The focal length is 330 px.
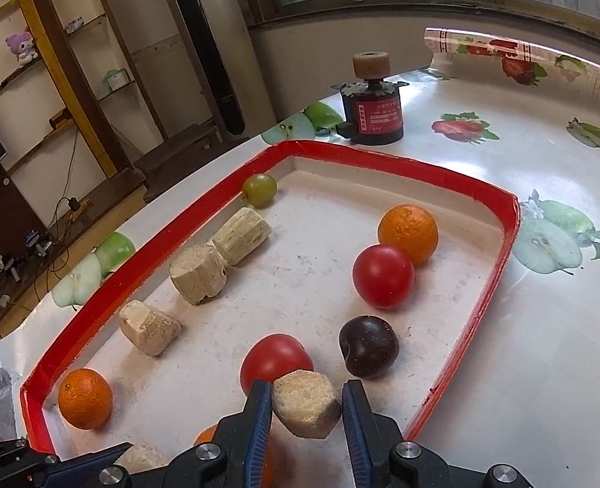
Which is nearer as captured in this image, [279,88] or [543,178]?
[543,178]

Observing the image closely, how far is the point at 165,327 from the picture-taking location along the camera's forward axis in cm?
17.7

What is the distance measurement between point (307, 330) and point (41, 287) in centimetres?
170.1

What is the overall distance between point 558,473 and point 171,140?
5.649ft

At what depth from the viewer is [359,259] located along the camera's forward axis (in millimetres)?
166

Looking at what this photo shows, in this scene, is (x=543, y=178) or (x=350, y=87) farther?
(x=350, y=87)

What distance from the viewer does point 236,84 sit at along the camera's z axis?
1697 mm

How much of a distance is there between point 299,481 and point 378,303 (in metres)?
0.093

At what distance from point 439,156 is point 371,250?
0.169 m

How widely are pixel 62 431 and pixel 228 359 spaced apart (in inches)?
5.38

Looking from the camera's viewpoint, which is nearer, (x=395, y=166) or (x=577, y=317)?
(x=577, y=317)

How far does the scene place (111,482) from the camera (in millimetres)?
54

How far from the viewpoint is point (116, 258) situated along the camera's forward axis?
257mm

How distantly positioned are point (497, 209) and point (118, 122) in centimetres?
203.8

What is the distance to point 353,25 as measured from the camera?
1314 mm

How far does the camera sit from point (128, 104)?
1.635 m

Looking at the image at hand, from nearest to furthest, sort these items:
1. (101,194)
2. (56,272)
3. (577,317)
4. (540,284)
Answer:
(577,317), (540,284), (56,272), (101,194)

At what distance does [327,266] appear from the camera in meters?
0.200

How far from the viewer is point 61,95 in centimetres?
133.4

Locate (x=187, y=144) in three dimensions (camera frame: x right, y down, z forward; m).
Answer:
(-0.499, -0.463, 1.376)

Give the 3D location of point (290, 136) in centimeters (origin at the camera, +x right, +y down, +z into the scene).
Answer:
(-1.0, -11.6, 33.7)

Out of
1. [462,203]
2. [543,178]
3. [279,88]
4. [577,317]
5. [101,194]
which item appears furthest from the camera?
[279,88]

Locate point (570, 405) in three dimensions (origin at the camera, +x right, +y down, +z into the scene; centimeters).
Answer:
(13.0, 6.9, 10.1)
